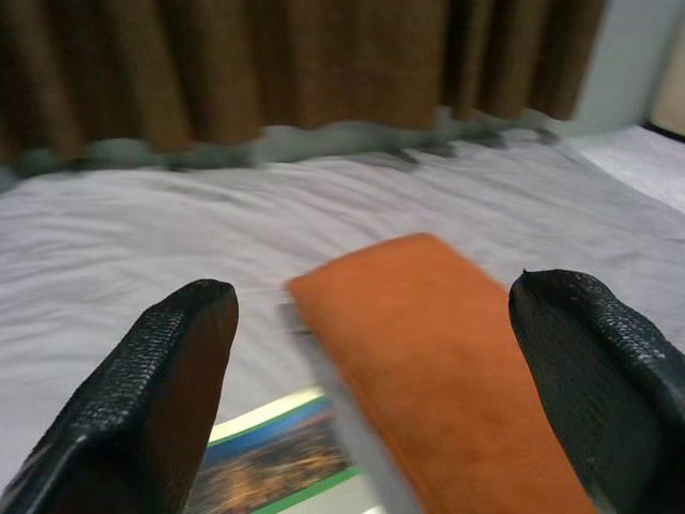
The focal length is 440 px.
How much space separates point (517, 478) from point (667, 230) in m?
0.68

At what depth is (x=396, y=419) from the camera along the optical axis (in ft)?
1.15

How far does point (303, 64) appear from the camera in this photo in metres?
0.85

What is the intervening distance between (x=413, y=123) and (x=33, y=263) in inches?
27.79

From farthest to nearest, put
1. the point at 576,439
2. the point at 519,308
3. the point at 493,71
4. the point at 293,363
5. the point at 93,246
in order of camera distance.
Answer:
the point at 493,71 > the point at 93,246 > the point at 293,363 > the point at 519,308 > the point at 576,439

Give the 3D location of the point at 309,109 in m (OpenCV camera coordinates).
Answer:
(-0.079, -0.302, 0.898)

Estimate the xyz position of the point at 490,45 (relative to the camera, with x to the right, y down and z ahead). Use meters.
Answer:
(0.304, -0.451, 0.928)

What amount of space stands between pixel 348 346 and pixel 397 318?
0.06 metres

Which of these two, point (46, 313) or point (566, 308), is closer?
point (566, 308)

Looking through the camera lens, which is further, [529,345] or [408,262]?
[408,262]

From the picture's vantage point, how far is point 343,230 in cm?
73.5

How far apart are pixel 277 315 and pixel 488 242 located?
384 millimetres

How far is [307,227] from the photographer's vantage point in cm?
73.9

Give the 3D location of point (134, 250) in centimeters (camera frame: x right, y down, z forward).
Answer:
(-32.8, -1.0, 66.4)

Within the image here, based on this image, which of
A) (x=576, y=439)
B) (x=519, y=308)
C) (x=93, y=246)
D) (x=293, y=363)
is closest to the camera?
(x=576, y=439)

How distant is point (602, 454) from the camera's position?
6.9 cm

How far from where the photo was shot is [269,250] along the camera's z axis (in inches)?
26.60

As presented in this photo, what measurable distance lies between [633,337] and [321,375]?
423 millimetres

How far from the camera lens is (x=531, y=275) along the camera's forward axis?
9.1 cm

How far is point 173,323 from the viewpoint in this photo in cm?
7.3

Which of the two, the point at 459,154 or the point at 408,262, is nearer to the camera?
the point at 408,262

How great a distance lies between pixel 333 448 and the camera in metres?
0.40

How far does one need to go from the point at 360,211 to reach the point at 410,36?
342mm
